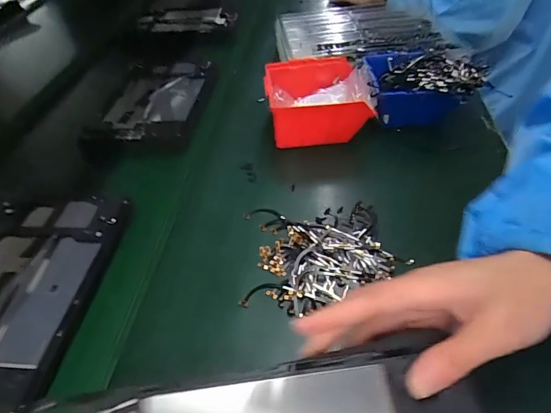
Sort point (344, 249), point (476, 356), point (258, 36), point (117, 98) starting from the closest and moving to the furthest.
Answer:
point (476, 356), point (344, 249), point (117, 98), point (258, 36)

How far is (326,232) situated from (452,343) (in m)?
0.21

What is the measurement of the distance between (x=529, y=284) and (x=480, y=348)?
1.71 inches

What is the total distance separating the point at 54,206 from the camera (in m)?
0.45

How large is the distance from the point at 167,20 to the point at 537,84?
81.1cm

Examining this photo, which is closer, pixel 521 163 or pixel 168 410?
pixel 168 410

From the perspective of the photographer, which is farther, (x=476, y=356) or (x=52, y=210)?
(x=52, y=210)

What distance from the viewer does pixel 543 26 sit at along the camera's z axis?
760mm

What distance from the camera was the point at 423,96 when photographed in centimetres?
48.5

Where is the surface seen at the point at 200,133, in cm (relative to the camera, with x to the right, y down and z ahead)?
(-10.5, -10.2, 53.5)

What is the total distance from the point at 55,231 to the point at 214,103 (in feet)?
0.91

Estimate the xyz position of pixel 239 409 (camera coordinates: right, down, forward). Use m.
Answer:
(-0.020, 0.111, 0.210)

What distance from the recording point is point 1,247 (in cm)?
40.7

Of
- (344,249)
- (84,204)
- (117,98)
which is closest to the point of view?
(344,249)

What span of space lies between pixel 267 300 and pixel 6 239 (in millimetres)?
292

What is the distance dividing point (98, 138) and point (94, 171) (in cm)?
4.7

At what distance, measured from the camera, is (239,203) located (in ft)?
1.81

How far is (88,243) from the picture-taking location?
39.8 cm

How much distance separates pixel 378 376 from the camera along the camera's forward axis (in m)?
0.21

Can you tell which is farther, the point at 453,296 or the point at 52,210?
the point at 52,210

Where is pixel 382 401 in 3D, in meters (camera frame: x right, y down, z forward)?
(0.057, 0.104, 0.206)

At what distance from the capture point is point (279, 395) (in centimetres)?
21.2

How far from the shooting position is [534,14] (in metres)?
0.72
